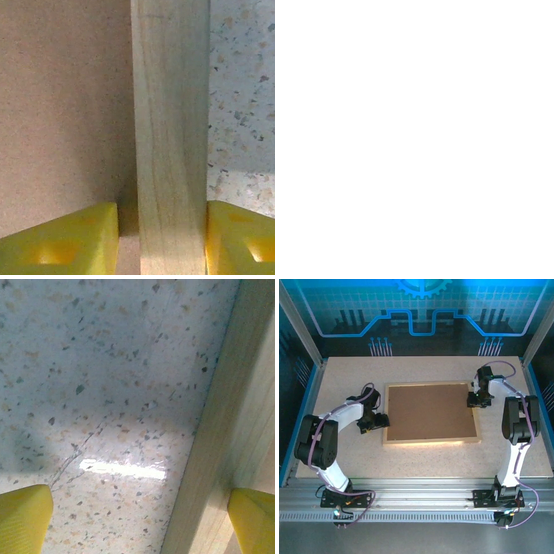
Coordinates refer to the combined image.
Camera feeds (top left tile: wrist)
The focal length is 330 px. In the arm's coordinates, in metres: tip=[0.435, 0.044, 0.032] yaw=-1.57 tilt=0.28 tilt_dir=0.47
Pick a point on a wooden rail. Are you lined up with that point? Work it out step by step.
Wooden rail: pixel (170, 102)
Where the gripper would land: (159, 217)
Gap right in the picture ~ 0.004 m
Gap up in the picture ~ 0.035 m
Picture right, in the arm's axes = (cos(yaw), sin(yaw)) = (cos(-1.57), sin(-1.57)) = (0.001, -1.000)
Picture up, in the arm's axes = (-sin(yaw), cos(yaw)) = (1.000, 0.001)
Move = gap right * picture right + gap up * picture up = 0.004 * (0.001, -1.000) + 0.035 * (1.000, 0.001) = (0.035, -0.004) m
New position = tip + move = (0.435, 0.044) + (0.035, -0.004) = (0.470, 0.040) m
Length of the move = sqrt(0.035**2 + (-0.004)**2) = 0.035 m
Lined up (within 0.02 m)? 0.035 >= 0.02, so no
